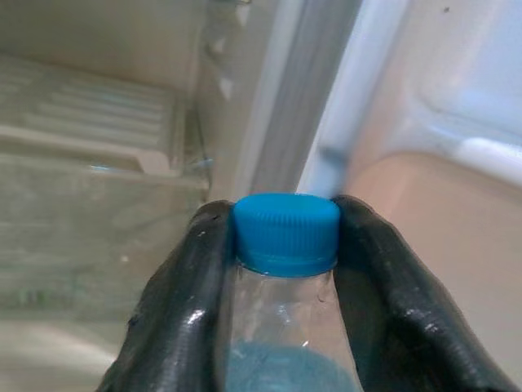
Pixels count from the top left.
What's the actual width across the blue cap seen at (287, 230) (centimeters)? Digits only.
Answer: 3
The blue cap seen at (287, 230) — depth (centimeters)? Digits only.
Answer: 8
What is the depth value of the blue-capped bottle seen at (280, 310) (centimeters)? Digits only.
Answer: 10
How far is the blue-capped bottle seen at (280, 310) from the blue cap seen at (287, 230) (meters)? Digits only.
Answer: 0.03
